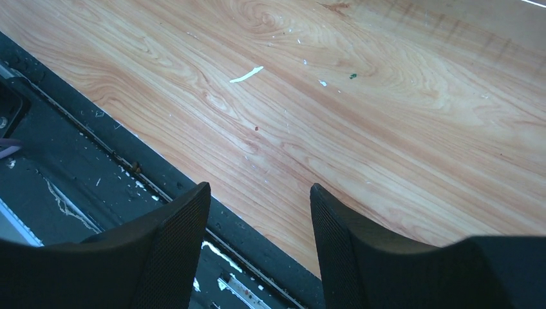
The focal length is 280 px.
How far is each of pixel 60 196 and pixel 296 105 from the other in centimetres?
26.6

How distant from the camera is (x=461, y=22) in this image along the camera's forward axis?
0.216 m

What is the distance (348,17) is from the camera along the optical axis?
0.787ft

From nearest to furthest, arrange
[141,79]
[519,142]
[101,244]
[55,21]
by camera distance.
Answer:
[101,244], [519,142], [141,79], [55,21]

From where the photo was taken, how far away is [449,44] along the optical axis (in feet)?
0.709

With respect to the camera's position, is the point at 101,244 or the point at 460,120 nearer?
the point at 101,244

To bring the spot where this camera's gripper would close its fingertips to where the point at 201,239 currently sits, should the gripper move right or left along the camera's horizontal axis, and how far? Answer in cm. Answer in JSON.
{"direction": "left", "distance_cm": 2.6}

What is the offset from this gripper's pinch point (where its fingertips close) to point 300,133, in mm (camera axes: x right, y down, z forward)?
(31, -36, 88)

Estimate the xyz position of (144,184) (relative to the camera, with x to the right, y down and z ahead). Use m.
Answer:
(-0.124, 0.031, 0.273)

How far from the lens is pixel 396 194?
21.2 centimetres

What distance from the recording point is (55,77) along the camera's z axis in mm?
323

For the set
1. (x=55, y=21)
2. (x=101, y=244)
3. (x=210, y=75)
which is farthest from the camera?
(x=55, y=21)

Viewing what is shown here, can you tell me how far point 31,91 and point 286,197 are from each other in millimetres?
333

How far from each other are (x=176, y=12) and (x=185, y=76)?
0.074m

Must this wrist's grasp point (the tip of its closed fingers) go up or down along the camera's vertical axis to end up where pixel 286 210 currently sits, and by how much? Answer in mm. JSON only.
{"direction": "down", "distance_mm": 28}

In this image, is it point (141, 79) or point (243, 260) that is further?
point (141, 79)

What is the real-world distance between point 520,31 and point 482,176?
0.112 m

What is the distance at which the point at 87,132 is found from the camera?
30.2cm

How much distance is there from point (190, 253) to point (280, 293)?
5.68 inches

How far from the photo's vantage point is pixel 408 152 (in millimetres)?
214

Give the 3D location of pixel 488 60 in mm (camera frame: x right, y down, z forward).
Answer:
(165, -70, 208)

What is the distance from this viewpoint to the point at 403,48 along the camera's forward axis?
0.737 ft

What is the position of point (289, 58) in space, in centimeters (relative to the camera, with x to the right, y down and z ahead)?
(1.7, -8.5, 24.9)

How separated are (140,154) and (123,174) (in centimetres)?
2.7

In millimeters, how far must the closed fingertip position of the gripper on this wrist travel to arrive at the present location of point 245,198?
97

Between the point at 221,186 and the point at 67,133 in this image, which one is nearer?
the point at 221,186

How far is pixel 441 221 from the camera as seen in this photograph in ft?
0.663
